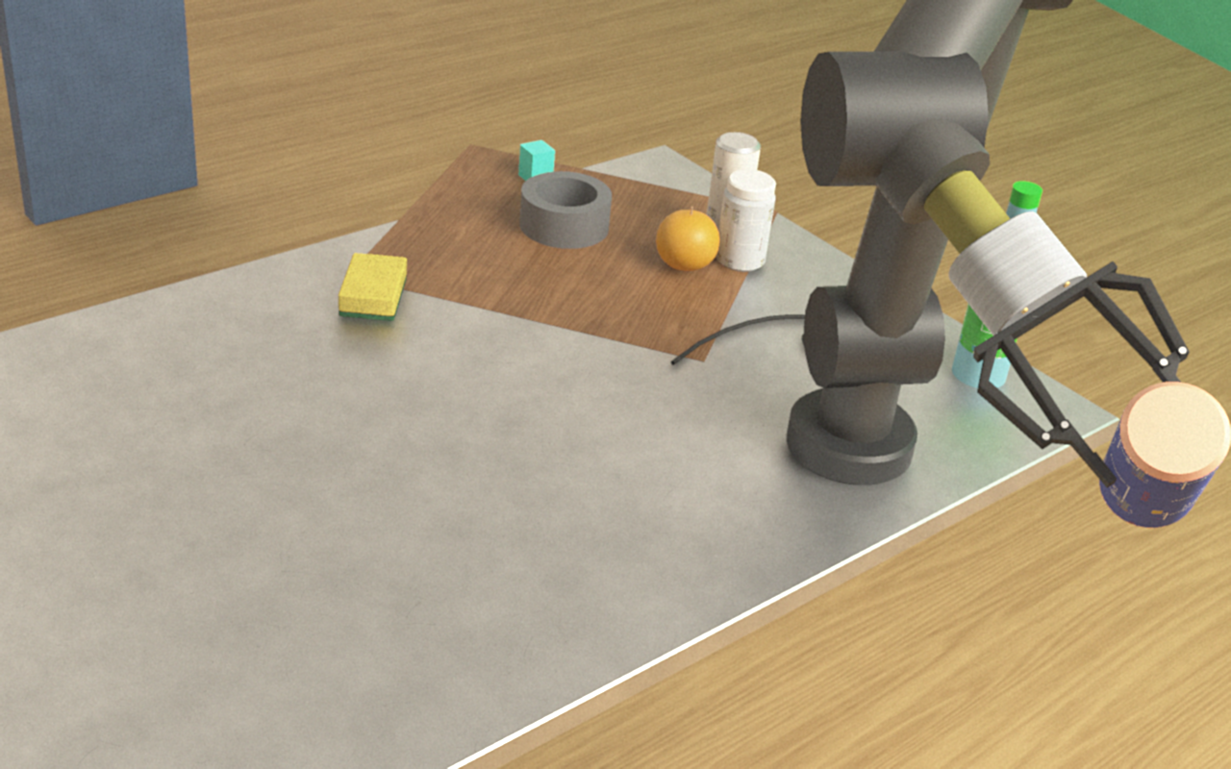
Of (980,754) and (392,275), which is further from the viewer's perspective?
(980,754)

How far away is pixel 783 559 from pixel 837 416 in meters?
0.174

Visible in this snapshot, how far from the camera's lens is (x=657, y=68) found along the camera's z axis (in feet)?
14.626

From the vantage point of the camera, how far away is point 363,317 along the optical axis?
1.699 meters

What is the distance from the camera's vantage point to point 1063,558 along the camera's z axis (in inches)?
109.21

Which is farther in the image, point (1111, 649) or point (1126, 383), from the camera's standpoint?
point (1126, 383)

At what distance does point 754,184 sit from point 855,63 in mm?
710

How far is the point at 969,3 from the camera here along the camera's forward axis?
1.141 meters

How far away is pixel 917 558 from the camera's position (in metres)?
2.739

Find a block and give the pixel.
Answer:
(536, 159)

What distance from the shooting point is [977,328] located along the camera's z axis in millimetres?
1658

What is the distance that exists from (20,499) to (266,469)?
0.722 feet

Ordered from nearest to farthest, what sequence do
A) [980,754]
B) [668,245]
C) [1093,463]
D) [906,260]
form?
1. [1093,463]
2. [906,260]
3. [668,245]
4. [980,754]

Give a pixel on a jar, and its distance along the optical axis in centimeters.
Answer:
(745, 220), 181.2 centimeters

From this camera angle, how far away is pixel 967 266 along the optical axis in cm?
106.9

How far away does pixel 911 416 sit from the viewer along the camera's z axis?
1.635 metres

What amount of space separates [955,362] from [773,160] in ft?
7.833

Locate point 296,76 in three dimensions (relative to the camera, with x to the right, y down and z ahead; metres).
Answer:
(-0.867, -0.838, 4.200)

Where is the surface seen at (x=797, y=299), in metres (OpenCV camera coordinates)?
(0.214, -0.100, 1.816)
